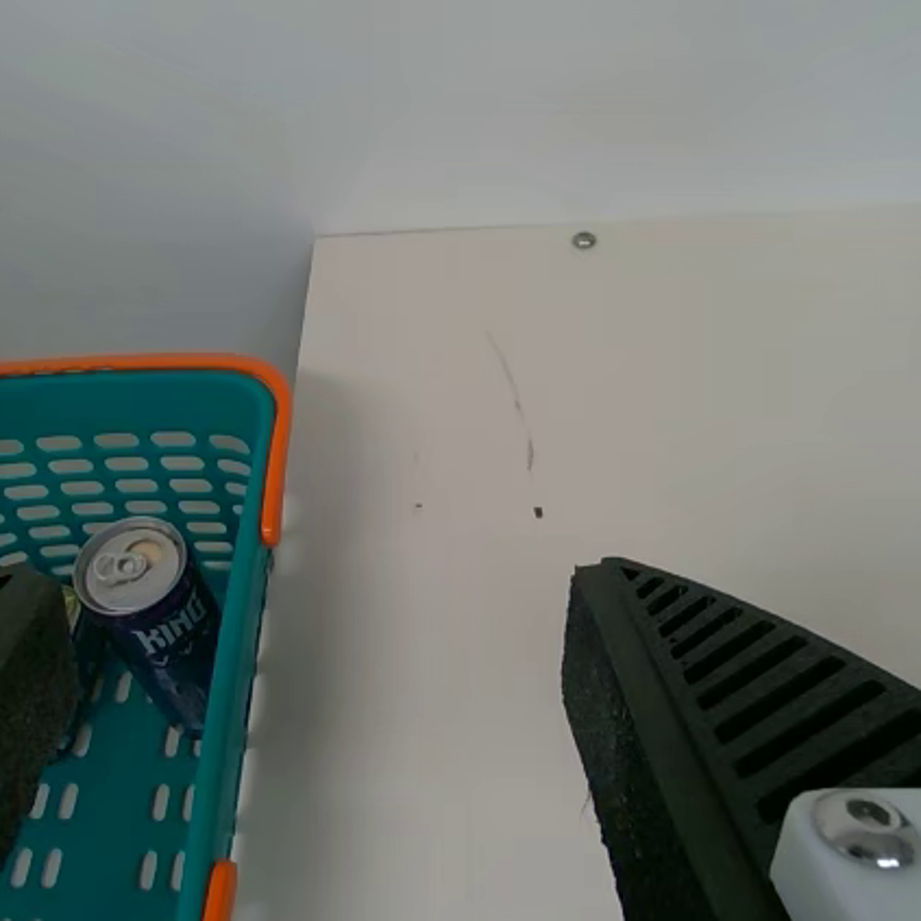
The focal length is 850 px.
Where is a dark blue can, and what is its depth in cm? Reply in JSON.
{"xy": [168, 641], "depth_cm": 40.6}
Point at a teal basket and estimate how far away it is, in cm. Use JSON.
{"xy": [249, 632], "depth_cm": 34.7}
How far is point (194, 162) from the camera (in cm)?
51.8
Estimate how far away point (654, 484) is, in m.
0.41
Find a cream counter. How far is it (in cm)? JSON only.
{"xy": [421, 721], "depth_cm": 35.5}
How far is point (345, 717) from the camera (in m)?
0.36
